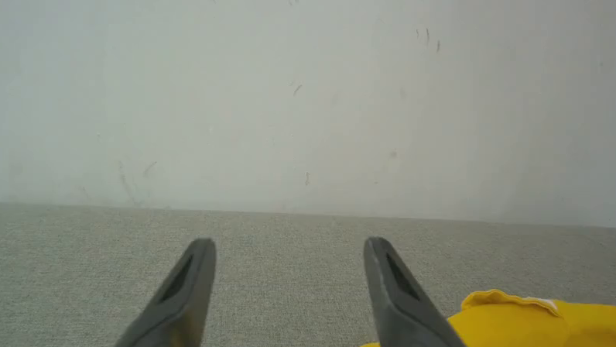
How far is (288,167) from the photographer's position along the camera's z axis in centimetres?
56.8

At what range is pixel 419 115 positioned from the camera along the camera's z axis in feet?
1.829

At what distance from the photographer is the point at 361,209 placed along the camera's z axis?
613 mm

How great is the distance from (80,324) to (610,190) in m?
0.794

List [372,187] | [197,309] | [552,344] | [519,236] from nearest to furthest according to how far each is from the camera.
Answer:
[197,309]
[552,344]
[519,236]
[372,187]

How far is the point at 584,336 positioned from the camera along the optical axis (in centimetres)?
22.3

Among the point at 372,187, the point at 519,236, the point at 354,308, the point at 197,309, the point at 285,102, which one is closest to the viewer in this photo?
the point at 197,309

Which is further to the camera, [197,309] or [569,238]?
[569,238]

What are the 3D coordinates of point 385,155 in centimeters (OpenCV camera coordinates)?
(11.5, -2.7, 57.9)

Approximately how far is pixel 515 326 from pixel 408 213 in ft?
1.286

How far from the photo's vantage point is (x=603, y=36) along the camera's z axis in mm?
540

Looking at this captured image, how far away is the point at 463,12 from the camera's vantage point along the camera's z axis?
1.658ft

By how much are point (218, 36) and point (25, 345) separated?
15.06 inches

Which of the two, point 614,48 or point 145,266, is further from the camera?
point 614,48

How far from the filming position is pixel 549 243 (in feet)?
1.456

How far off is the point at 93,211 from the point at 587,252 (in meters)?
0.557

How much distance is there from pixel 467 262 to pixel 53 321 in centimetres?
34.9

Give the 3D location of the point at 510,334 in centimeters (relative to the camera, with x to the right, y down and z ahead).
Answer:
(12.6, 10.1, 23.4)

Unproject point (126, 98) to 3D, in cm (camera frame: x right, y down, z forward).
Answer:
(-23.5, -9.7, 50.0)

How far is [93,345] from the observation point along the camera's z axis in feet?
0.748

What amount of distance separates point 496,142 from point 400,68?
0.200 m

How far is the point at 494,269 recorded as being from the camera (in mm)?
369
